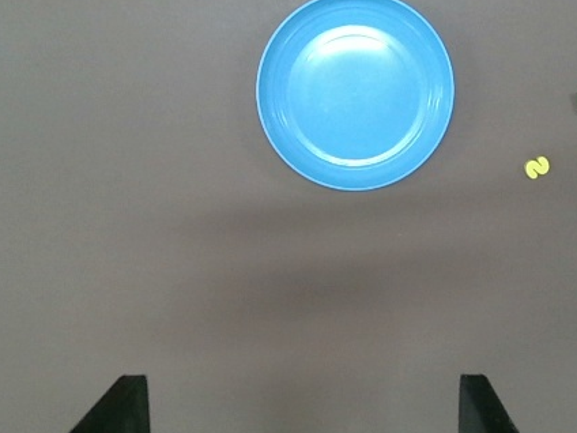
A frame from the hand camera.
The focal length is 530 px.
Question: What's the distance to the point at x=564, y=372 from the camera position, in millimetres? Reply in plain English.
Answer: The z-distance from the camera to the point at x=564, y=372 is 599mm.

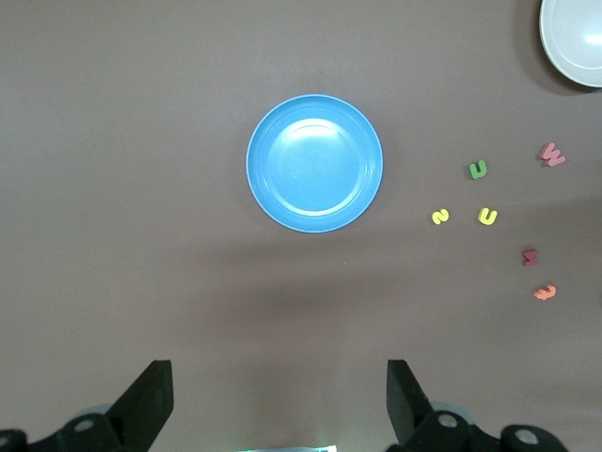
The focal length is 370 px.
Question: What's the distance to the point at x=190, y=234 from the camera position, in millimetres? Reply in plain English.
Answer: The z-distance from the camera to the point at x=190, y=234 is 571mm.

